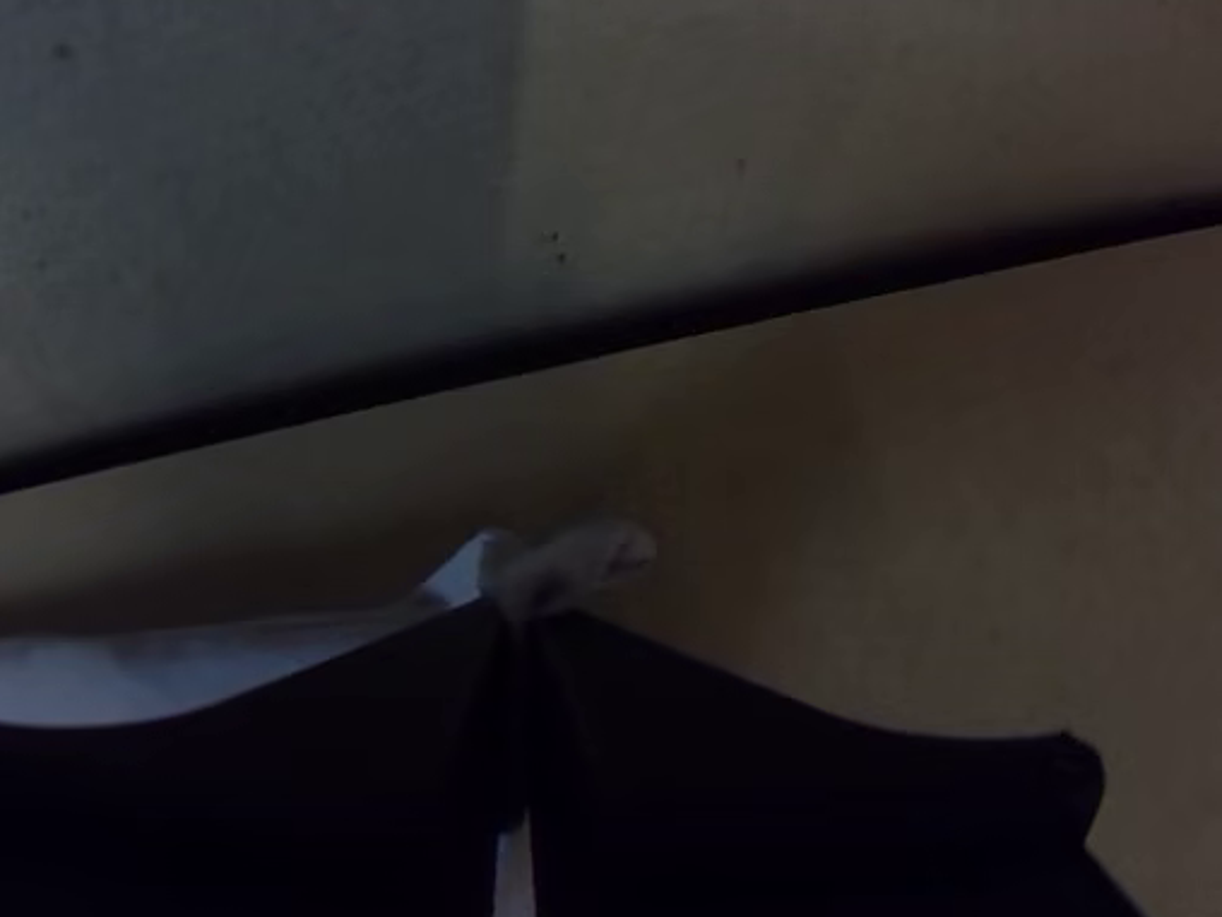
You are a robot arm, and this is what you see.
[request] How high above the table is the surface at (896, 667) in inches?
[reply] About 0.0 inches
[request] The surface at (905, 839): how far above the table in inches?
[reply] About 4.0 inches
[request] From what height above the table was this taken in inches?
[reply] About 5.8 inches
